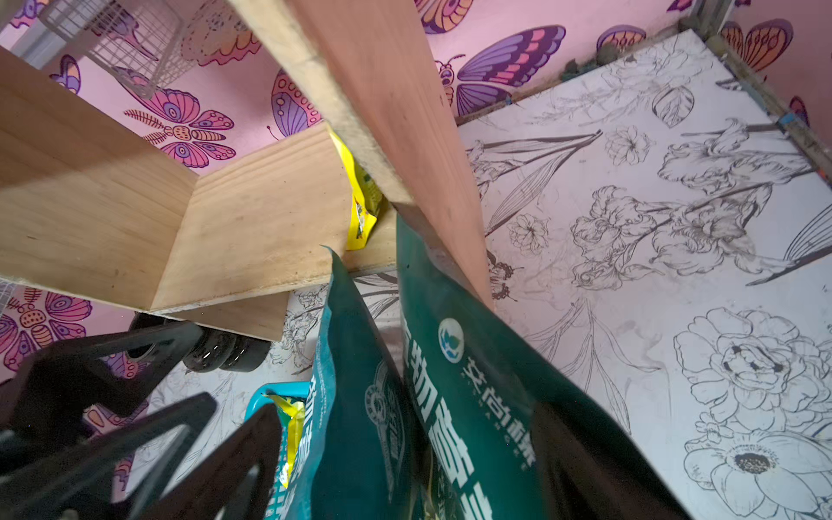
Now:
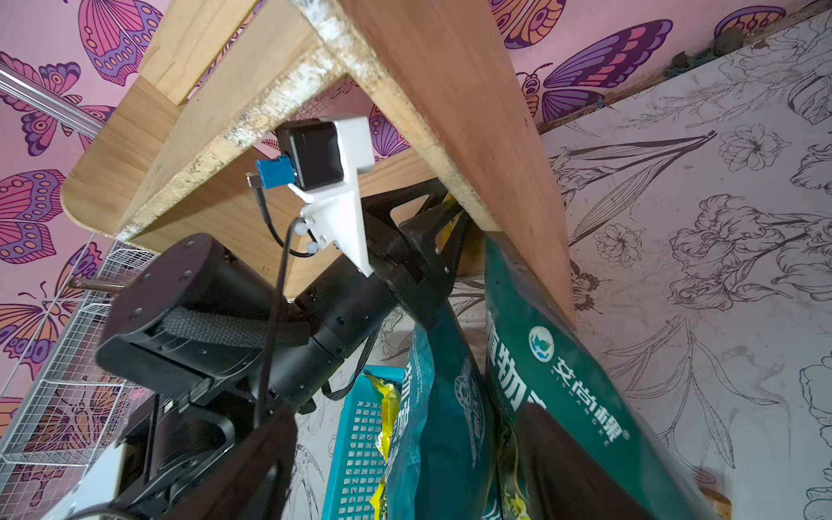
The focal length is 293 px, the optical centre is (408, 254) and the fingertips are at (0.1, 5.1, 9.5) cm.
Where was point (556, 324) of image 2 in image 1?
[470, 314]
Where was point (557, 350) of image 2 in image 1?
[467, 348]
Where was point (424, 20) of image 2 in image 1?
out of view
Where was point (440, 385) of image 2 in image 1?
[344, 403]
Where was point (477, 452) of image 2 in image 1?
[395, 479]
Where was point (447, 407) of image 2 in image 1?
[351, 431]
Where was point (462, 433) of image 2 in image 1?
[374, 460]
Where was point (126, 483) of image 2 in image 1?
out of view
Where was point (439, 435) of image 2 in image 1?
[341, 471]
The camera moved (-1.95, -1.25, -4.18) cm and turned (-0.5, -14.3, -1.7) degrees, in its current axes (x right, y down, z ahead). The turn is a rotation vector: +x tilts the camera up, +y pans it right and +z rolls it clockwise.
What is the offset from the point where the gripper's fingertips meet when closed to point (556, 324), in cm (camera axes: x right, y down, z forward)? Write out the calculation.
Match in image 1: (470, 314)
Lens distortion: small
With the camera's turn undone = (470, 314) rotated by (0.5, 14.3, 1.7) degrees = (550, 320)
Disparity in x = 550 - 556 = -6 px, too small to triangulate
Depth by eye ≈ 19.6 cm
Right of the camera ≈ 9.9 cm
Down from the camera ≈ 4.4 cm
From the fingertips = (right, down, depth) - fingertips = (9.9, 4.4, 19.6) - (0.1, 5.1, 9.5) = (9.8, -0.7, 10.1) cm
Between the fingers? no
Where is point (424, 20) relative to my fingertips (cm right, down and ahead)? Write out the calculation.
Match in image 1: out of view, so can't triangulate
Depth by eye ≈ 14.6 cm
Right of the camera ≈ 0.8 cm
Down from the camera ≈ -10.9 cm
From the fingertips = (right, down, depth) - fingertips = (0.8, -10.9, 14.6) - (0.1, 5.1, 9.5) = (0.7, -16.0, 5.1) cm
Between the fingers? no
